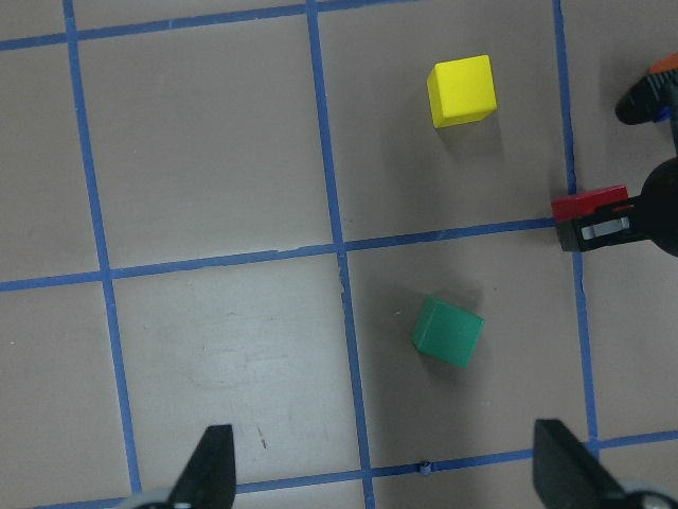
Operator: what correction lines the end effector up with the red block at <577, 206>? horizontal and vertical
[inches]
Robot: right by 7.8, up by 2.8
